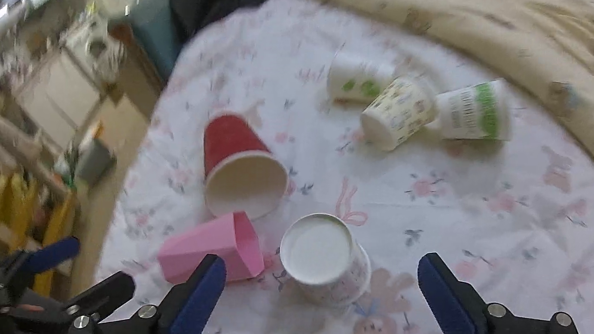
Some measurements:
> If this photo were rotated 90 degrees clockwise, would the pink faceted cup at pixel (197, 243) end up below or above the floral paper cup at pixel (327, 264)?
a) below
b) above
b
> Told to pick the object farther left in the photo, which should the robot choose: the floral paper cup at pixel (327, 264) or the pink faceted cup at pixel (197, 243)?
a) the pink faceted cup
b) the floral paper cup
a
